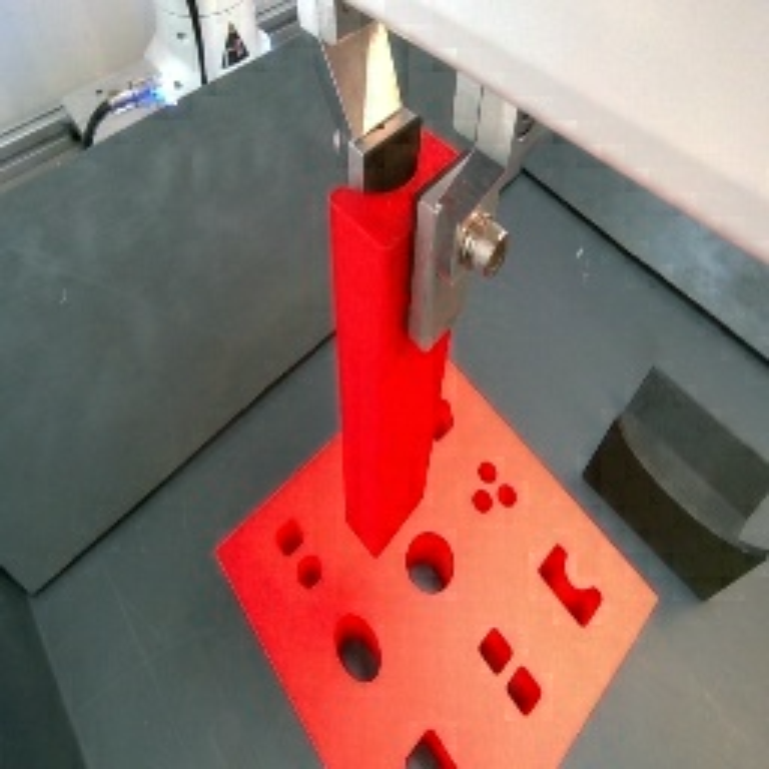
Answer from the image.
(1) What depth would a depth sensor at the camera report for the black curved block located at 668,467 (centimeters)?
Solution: The camera is 42.7cm from the black curved block located at 668,467.
